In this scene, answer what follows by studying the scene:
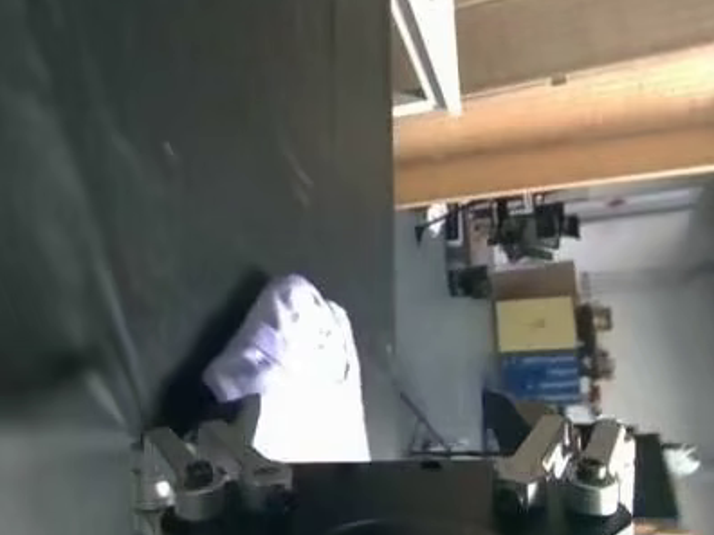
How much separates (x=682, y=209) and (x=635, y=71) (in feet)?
18.002

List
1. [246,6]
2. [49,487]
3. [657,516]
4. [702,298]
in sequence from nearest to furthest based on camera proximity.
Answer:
[49,487]
[246,6]
[657,516]
[702,298]

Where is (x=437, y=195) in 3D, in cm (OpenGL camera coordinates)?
(31.2, 28.2, -232.5)

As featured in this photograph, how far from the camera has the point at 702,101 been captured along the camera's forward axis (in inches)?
83.83

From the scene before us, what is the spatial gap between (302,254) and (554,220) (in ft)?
19.787

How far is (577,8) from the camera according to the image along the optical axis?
2.171m

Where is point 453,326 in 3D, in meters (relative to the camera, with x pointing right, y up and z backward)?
(0.862, -0.532, -5.345)

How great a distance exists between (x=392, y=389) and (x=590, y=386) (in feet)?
23.067

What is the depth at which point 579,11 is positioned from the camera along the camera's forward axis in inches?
85.14

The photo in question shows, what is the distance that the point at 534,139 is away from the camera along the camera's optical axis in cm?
240.5

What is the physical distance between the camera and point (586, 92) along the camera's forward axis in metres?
2.085

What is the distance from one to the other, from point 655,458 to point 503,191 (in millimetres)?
1062

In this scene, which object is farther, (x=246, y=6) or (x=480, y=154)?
(x=480, y=154)

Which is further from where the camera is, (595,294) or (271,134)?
(595,294)

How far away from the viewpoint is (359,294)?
21.45 inches

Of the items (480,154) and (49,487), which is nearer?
(49,487)

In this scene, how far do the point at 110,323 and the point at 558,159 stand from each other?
2.316 metres

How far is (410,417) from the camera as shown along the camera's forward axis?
146.94 inches

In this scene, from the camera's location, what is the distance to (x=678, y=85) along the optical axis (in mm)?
2037

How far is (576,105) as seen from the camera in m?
2.164

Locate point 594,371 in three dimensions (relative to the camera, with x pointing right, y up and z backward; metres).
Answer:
(2.766, -1.219, -6.960)

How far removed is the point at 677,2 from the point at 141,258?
231.1cm

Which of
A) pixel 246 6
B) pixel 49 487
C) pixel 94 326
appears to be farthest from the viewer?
pixel 246 6
